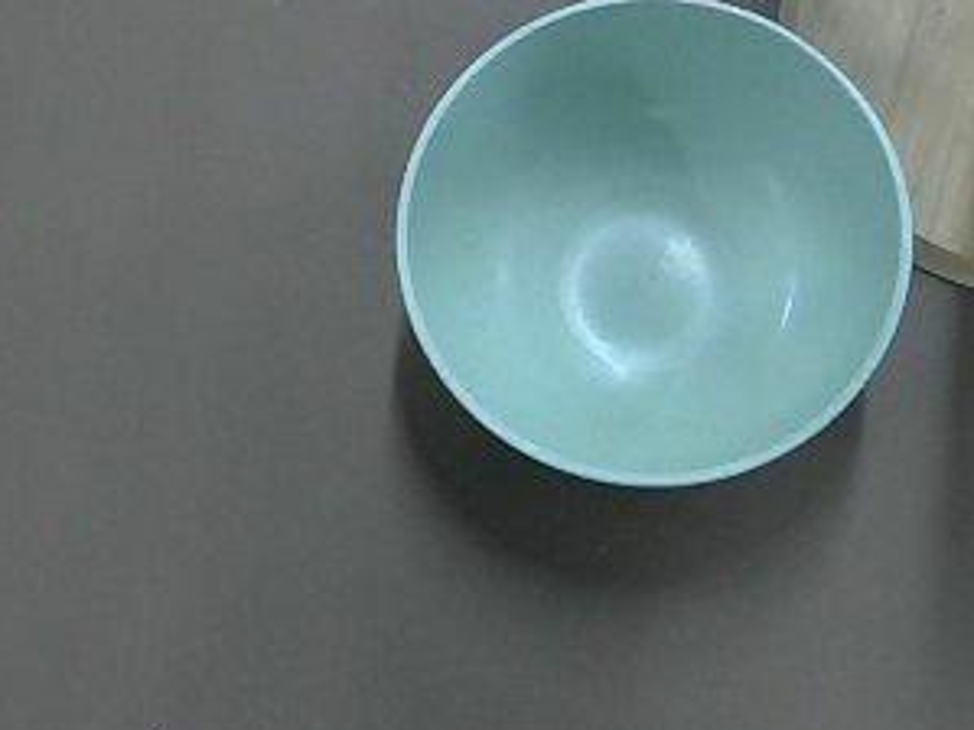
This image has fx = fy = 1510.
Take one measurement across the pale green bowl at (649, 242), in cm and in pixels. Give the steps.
True span ≈ 13.5 cm
Edges: (395, 241), (910, 241)
Apparent span = 910 − 395 = 515 px
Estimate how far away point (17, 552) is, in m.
0.437
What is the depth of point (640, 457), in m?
0.400
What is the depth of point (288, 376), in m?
0.448
